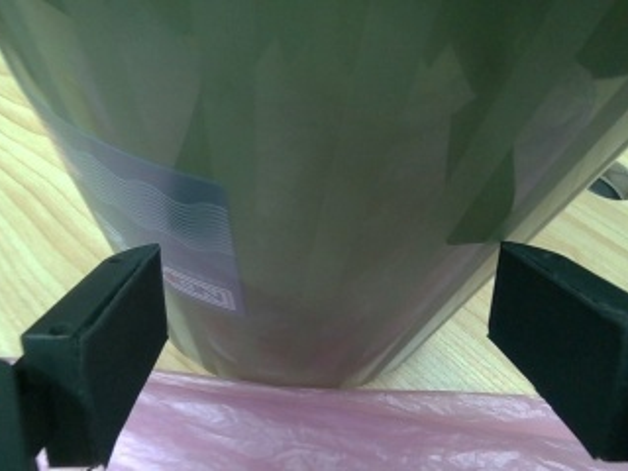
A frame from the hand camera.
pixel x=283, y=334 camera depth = 13 cm
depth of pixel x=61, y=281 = 19 cm
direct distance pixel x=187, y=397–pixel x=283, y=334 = 7 cm
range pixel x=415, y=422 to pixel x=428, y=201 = 13 cm
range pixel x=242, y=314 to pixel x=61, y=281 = 12 cm
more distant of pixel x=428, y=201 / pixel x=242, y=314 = Pixel x=242, y=314
